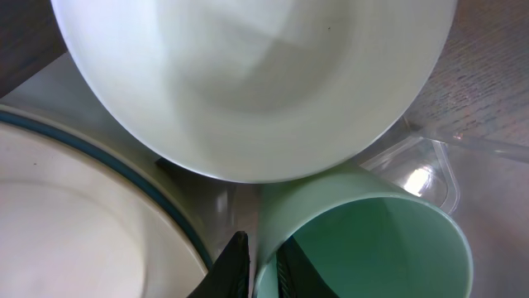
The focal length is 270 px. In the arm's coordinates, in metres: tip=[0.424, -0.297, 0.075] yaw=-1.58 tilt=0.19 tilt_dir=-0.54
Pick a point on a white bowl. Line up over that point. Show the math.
White bowl: pixel (249, 75)
Going straight down, the gripper lands at: (252, 169)
Gap right in the picture ≈ -0.003 m
Gap up in the picture ≈ 0.056 m
Picture right, in the arm's axes = (cos(yaw), sin(yaw)) = (cos(-1.58), sin(-1.58)) = (-0.009, -1.000)
Picture up, in the arm's axes = (-sin(yaw), cos(yaw)) = (1.000, -0.009)
Move = gap right × picture right + gap up × picture up = -0.003 × (-0.009, -1.000) + 0.056 × (1.000, -0.009) = (0.056, 0.002) m
New position = tip + move = (0.424, -0.297) + (0.056, 0.002) = (0.480, -0.295) m
Length of the move = √(0.056² + 0.002²) = 0.056 m
Lined up to begin with (within 0.02 m)? 0.056 ≥ 0.02, so no
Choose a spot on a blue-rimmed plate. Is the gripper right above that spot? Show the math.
Blue-rimmed plate: pixel (67, 216)
Going straight down, the gripper lands at: (252, 169)
Gap right in the picture ≈ -0.099 m
Gap up in the picture ≈ -0.016 m
Picture right, in the arm's axes = (cos(yaw), sin(yaw)) = (cos(-1.58), sin(-1.58)) = (-0.009, -1.000)
Picture up, in the arm's axes = (-sin(yaw), cos(yaw)) = (1.000, -0.009)
Move = gap right × picture right + gap up × picture up = -0.099 × (-0.009, -1.000) + (-0.016) × (1.000, -0.009) = (-0.015, 0.099) m
New position = tip + move = (0.424, -0.297) + (-0.015, 0.099) = (0.409, -0.198) m
Length of the move = √((-0.015)² + 0.099²) = 0.100 m
Lined up (within 0.02 m)? 0.100 ≥ 0.02, so no
